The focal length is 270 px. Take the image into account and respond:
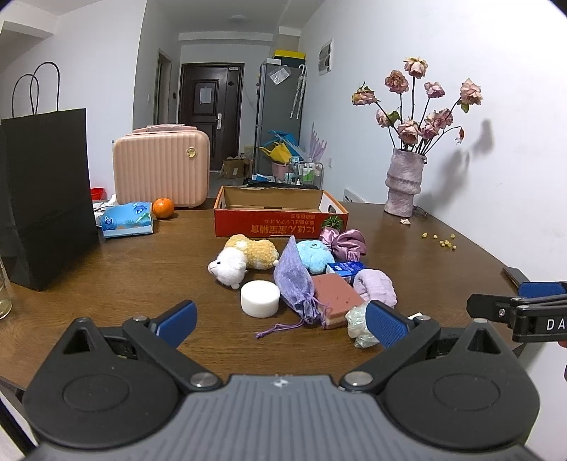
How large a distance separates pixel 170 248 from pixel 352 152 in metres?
1.586

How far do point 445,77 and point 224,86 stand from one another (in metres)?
4.491

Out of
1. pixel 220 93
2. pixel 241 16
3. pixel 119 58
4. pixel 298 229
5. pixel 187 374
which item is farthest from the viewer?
pixel 220 93

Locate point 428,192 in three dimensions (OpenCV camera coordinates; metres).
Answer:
(0.637, -0.195, 1.018)

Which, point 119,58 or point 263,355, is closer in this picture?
point 263,355

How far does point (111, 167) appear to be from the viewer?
2.547 metres

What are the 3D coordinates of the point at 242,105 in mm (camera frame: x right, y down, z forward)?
(-756, -2500, 4539)

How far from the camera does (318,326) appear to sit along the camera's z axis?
15.02 inches

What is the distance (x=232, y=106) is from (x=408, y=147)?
4511 millimetres

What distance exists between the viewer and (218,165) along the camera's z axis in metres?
4.978

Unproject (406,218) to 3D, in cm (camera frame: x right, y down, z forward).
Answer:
(44.9, -6.7, 88.7)

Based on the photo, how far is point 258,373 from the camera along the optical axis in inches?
11.64

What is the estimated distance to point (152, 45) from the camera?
2.396 metres

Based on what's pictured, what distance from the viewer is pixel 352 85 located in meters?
1.708

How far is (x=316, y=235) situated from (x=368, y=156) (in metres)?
1.141

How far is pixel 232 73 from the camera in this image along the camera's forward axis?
13.832 ft

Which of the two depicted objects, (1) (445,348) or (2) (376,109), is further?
(2) (376,109)

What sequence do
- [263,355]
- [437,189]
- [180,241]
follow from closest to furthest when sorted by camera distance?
[263,355] → [180,241] → [437,189]

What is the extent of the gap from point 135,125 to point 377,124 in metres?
2.567

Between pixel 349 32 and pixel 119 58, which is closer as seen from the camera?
pixel 349 32

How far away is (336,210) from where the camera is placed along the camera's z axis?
2.391 ft

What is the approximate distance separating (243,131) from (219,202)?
15.016 feet

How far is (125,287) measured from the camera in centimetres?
41.2
